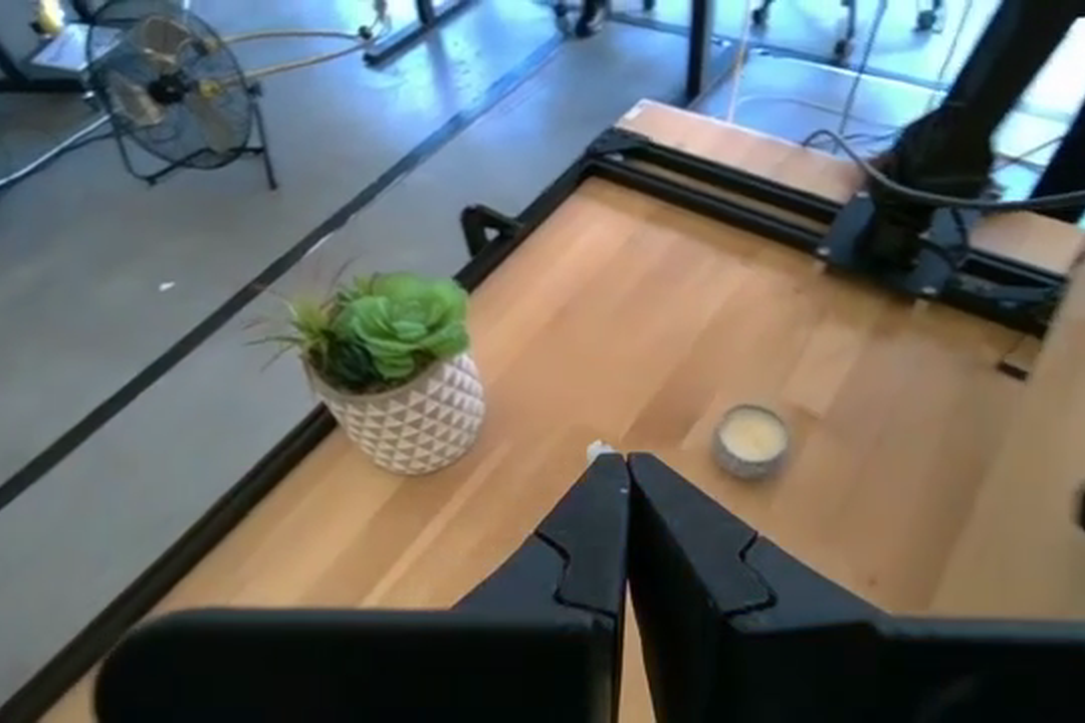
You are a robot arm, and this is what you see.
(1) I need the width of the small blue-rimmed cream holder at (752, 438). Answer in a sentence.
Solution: To grasp the small blue-rimmed cream holder at (752, 438), the gripper must open about 6 cm.
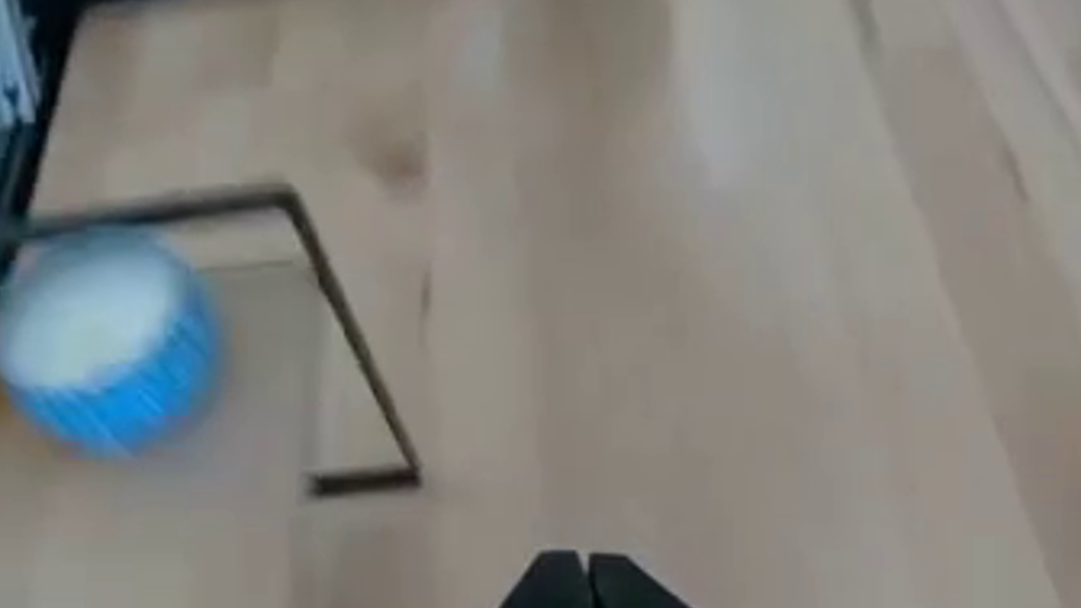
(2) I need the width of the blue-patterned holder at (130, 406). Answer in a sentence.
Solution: To grasp the blue-patterned holder at (130, 406), the gripper must open about 7 cm.
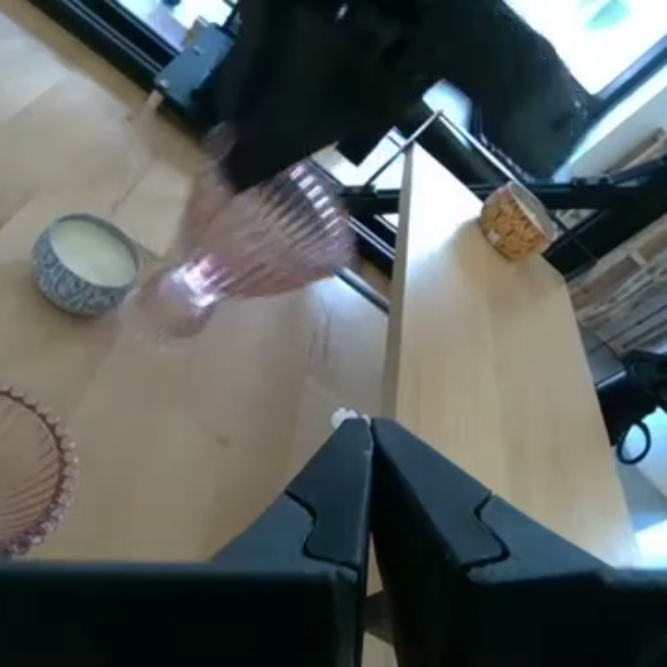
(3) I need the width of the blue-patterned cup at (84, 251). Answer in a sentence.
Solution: To grasp the blue-patterned cup at (84, 251), the gripper must open about 6 cm.
